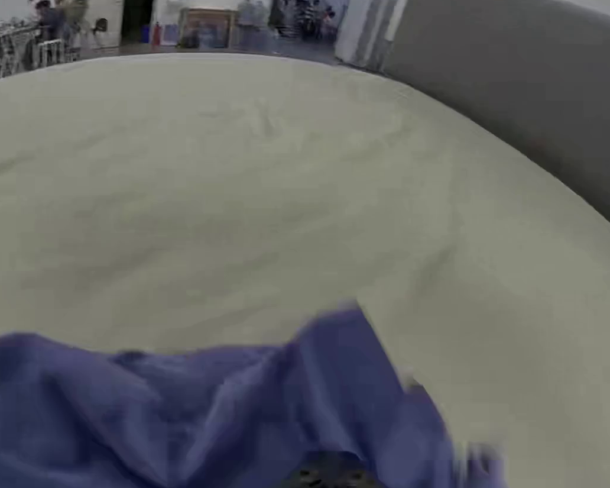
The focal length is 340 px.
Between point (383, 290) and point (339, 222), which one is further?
point (339, 222)

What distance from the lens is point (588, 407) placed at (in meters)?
0.17

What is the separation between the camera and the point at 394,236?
0.927 ft

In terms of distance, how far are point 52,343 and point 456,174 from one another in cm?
50.3

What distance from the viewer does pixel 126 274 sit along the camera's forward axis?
0.633 ft

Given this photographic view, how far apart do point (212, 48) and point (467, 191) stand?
6.46 meters

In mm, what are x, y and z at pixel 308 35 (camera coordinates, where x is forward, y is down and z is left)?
(7055, -4934, 20)

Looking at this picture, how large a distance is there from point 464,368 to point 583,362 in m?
0.14

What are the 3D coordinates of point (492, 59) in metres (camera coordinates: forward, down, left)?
(0.865, -0.615, -0.560)

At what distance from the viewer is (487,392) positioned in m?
0.17

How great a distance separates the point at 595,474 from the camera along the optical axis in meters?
0.13

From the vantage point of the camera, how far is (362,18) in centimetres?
572.8

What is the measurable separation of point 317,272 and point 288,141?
9.51 inches

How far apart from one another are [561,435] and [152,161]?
1.380 feet

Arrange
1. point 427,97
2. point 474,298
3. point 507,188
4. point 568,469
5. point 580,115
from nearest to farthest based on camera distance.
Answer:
point 568,469
point 474,298
point 507,188
point 580,115
point 427,97

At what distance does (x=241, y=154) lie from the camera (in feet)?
1.17

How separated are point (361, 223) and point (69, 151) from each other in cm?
33.3

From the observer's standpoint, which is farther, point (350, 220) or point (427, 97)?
point (427, 97)

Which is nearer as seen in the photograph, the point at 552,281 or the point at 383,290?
the point at 383,290

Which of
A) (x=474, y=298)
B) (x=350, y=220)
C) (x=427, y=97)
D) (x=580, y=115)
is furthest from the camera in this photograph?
(x=427, y=97)

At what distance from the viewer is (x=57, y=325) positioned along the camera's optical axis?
0.15 meters

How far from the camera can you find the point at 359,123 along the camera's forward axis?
55.3cm

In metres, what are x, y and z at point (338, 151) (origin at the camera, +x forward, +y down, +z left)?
(0.418, -0.119, -0.041)
